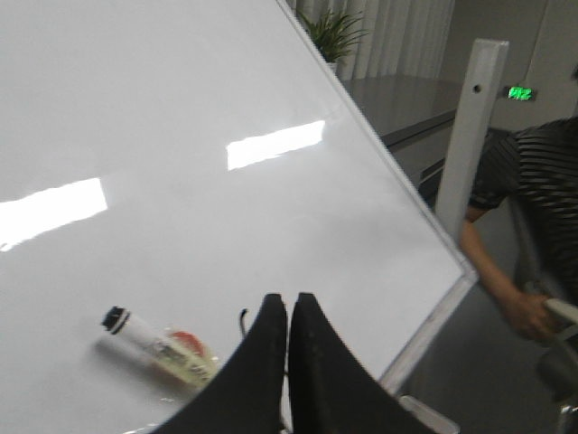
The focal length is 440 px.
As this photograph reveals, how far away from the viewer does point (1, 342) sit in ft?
0.776

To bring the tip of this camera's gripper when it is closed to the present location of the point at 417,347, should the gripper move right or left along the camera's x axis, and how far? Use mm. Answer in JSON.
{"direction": "right", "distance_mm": 124}

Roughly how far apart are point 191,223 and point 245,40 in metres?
0.268

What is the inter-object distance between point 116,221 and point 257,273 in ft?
0.389

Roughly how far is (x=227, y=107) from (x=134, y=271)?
0.669 ft

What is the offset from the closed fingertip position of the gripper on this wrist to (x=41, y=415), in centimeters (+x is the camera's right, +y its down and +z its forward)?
(-12.8, 7.9, 11.6)

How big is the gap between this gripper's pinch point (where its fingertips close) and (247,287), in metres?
0.239

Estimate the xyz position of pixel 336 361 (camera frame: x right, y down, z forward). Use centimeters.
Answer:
(0.9, 2.9, 8.1)

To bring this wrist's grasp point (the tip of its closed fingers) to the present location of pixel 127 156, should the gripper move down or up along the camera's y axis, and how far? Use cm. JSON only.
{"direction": "up", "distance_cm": 6.5}

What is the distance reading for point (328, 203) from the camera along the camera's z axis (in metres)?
0.470

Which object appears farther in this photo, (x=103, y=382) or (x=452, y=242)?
(x=452, y=242)

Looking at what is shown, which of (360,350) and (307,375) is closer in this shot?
(307,375)

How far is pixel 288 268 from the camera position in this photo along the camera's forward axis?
389 millimetres

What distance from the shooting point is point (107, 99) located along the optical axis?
0.348 m

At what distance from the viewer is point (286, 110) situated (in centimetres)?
50.5

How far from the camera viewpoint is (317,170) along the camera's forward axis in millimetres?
486

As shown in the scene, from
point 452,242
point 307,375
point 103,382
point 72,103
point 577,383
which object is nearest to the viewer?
point 307,375

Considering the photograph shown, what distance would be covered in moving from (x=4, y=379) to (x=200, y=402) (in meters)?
0.219

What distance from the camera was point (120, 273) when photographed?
293 mm

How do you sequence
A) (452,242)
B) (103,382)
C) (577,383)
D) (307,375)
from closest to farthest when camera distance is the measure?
(307,375) → (103,382) → (452,242) → (577,383)

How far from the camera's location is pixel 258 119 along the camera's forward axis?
0.464 meters

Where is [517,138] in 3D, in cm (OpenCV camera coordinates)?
(53.4, -14.1, 105.4)

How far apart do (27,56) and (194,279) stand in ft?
0.642

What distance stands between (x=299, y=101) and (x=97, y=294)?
333mm

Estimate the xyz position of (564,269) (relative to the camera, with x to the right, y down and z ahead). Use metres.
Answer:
(0.622, 0.161, 1.019)

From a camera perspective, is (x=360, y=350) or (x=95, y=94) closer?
(x=95, y=94)

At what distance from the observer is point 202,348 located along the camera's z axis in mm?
301
